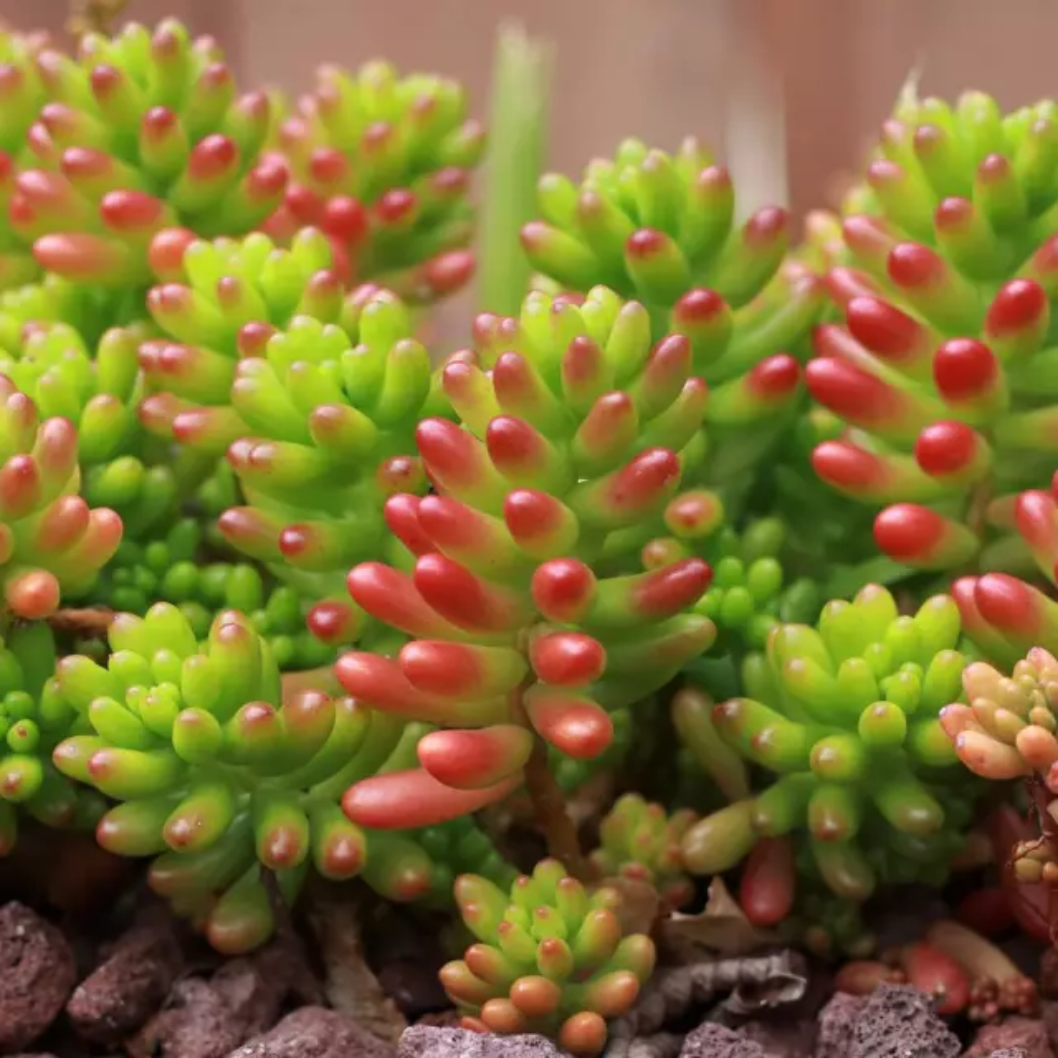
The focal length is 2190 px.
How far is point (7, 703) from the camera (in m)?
0.236
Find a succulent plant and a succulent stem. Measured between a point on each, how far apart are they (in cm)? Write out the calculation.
Succulent plant: pixel (534, 557), depth ≈ 22.4 cm
Succulent stem: pixel (551, 804), depth ≈ 24.0 cm
Offset across the image ≈ 2.7 cm
Depth offset = 24.0 - 22.4 = 1.6 cm
Total distance = √(offset across the image² + depth offset²) = √(2.7² + 1.6²) = 3.1 cm
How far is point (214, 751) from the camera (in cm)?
22.8
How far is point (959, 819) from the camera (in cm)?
24.8
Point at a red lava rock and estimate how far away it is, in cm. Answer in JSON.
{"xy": [128, 981], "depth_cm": 24.1}
